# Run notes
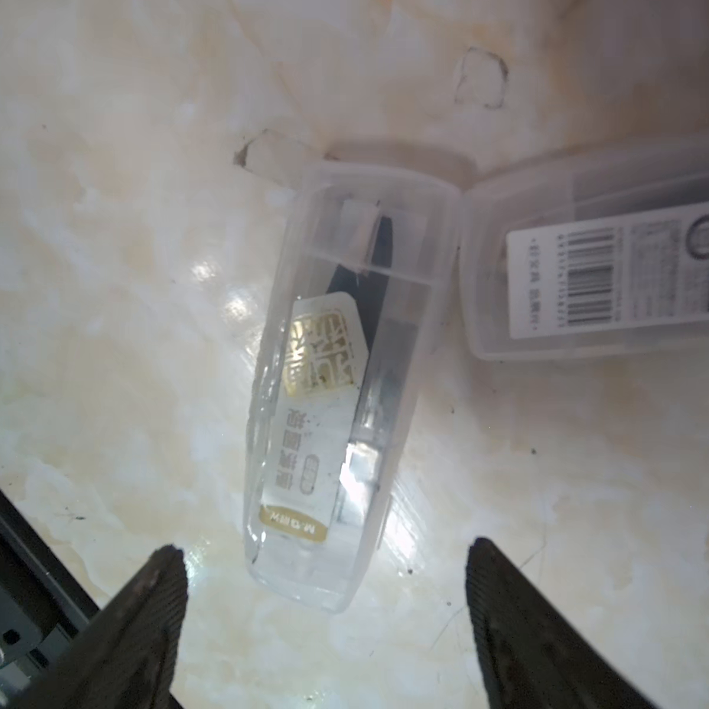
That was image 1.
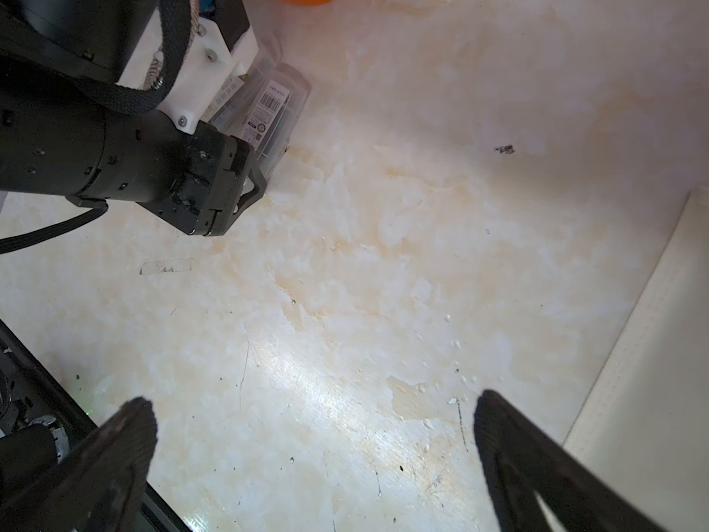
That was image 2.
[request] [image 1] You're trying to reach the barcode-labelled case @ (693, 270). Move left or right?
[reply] right
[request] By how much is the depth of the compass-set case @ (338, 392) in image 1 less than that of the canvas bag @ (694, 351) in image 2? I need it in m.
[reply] 0.088
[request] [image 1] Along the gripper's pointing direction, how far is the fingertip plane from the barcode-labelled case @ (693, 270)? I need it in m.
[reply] 0.024
